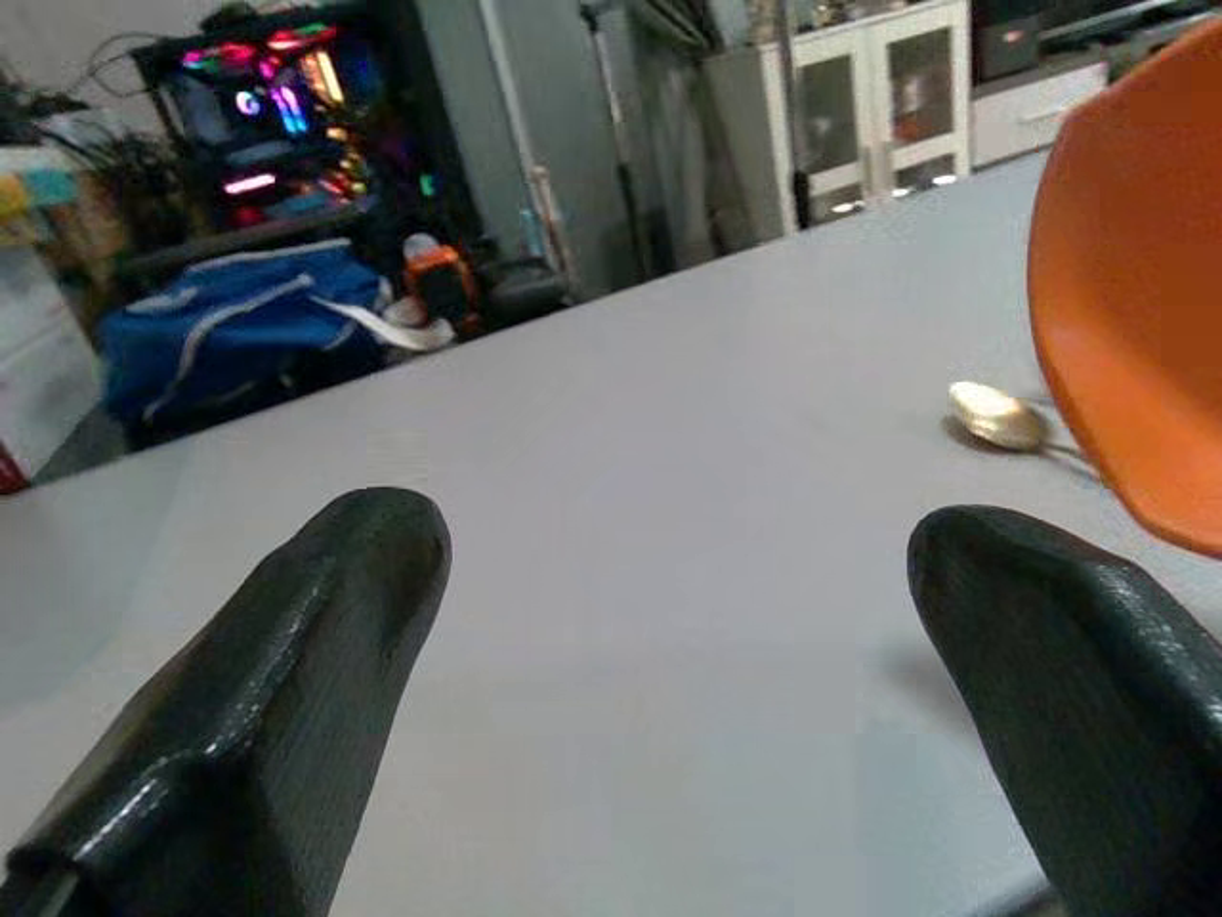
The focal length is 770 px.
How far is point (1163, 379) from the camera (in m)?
0.242
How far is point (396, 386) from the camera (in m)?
0.762
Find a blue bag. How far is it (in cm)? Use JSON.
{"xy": [251, 335], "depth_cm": 81.3}
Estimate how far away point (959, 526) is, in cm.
9.2
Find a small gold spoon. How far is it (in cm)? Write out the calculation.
Position in the image: (993, 413)
Edges: (949, 397), (1044, 440)
Apparent span = sqrt((1044 - 949)^2 + (440 - 397)^2) = 104 px
Actual span ≈ 5.5 cm
Distance from the camera = focal length * actual span / apparent span = 770 * 5.5 / 104 = 40.7 cm
